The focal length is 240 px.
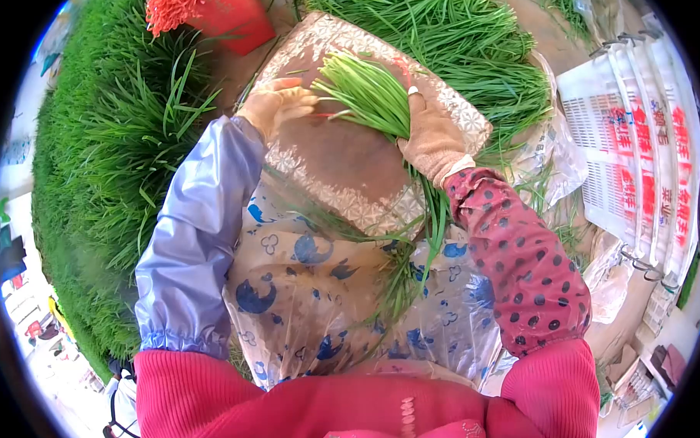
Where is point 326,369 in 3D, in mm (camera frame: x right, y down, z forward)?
(-37, 234, 312)

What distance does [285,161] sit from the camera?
41.6 cm

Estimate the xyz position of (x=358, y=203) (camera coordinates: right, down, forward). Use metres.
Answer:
(0.016, -0.028, 0.426)

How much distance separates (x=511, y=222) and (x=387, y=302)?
0.283 m

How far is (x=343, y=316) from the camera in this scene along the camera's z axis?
1.087 feet

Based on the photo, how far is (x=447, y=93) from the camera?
1.174 ft

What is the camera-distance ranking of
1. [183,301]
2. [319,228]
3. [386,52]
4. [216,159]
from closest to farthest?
1. [183,301]
2. [216,159]
3. [386,52]
4. [319,228]

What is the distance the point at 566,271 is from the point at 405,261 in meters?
0.291

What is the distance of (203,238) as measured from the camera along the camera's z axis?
0.237m

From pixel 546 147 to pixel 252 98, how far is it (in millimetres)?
798

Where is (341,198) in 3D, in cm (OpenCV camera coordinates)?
(-1.5, -3.8, 42.4)

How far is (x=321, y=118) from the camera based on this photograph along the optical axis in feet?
1.277

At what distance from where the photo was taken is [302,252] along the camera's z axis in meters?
0.295

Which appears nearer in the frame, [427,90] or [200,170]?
[200,170]

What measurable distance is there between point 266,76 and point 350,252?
0.364 metres

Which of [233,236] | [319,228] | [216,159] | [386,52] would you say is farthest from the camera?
[319,228]

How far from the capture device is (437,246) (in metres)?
0.377

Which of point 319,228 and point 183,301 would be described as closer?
point 183,301

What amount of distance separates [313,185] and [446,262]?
0.261 meters

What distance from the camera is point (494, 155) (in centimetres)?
60.8

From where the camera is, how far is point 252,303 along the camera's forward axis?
259 mm

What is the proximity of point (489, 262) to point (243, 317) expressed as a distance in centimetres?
30.8

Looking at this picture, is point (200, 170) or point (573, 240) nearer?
point (200, 170)
